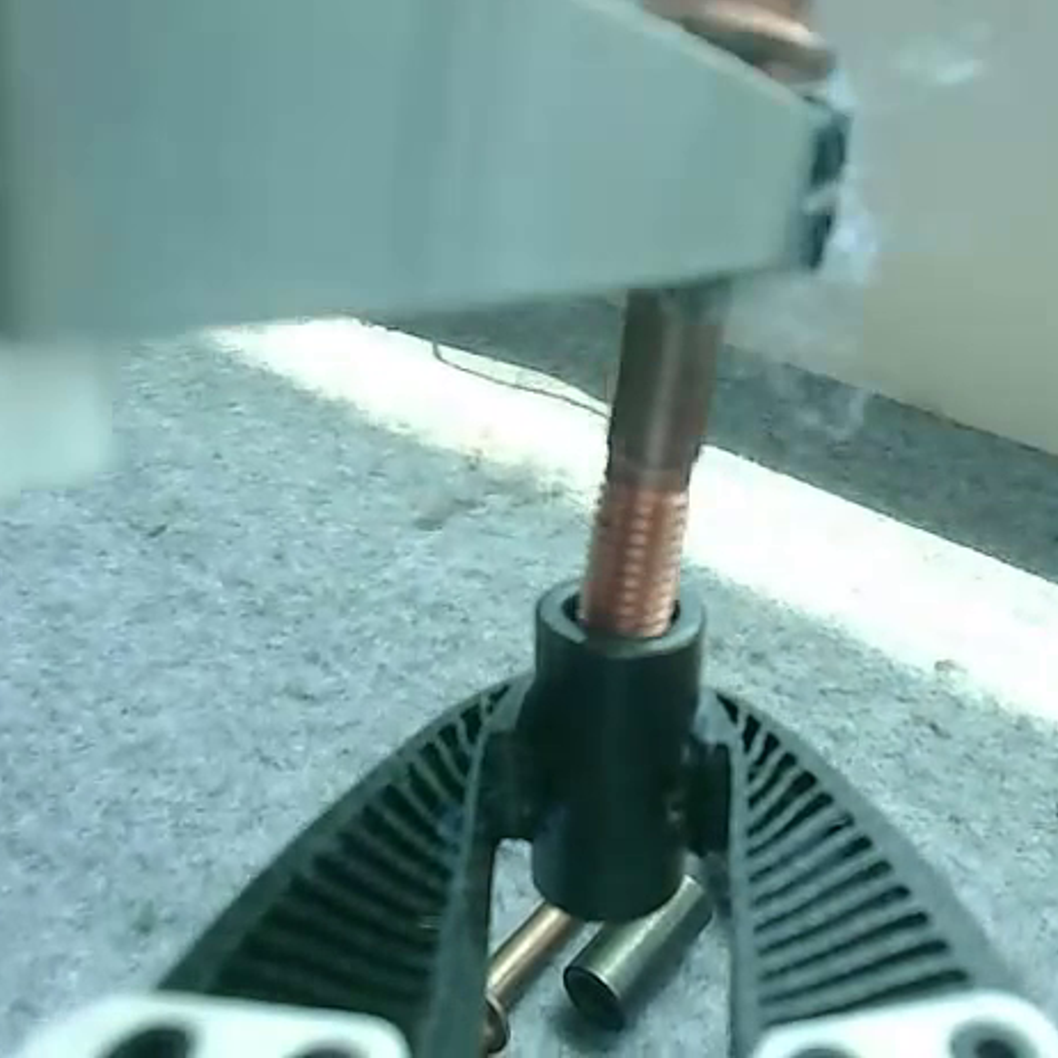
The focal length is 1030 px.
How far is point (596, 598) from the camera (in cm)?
10.7
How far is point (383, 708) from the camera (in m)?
0.301
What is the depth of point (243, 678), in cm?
30.6
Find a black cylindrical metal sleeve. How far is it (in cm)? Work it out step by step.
Location: (605, 724)
Opposite edges: (527, 749), (685, 761)
Size in pixels = √((685 − 527)² + (761 − 749)²) = 158 px
True size ≈ 1.7 cm
Depth = focal length × true size ÷ size in pixels = 1030 × 1.7 ÷ 158 = 11.1 cm
